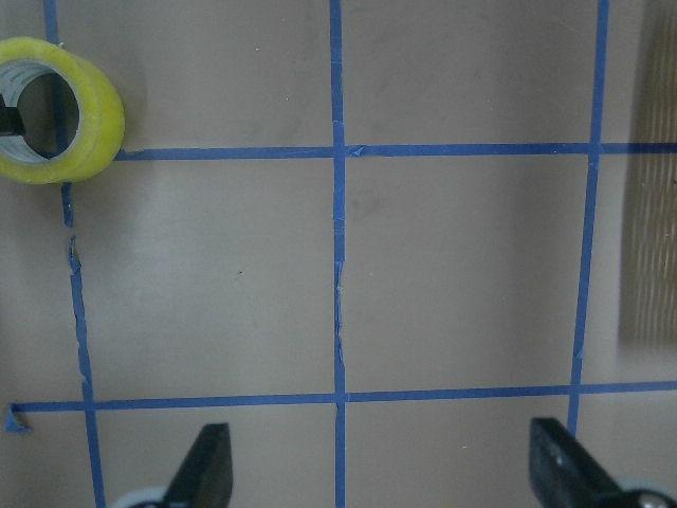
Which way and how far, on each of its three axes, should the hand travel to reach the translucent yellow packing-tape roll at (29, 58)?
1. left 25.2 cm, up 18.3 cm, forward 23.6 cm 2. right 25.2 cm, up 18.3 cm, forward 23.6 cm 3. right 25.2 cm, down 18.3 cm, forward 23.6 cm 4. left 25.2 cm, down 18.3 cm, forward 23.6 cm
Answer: 1. left 25.2 cm, up 18.3 cm, forward 23.6 cm
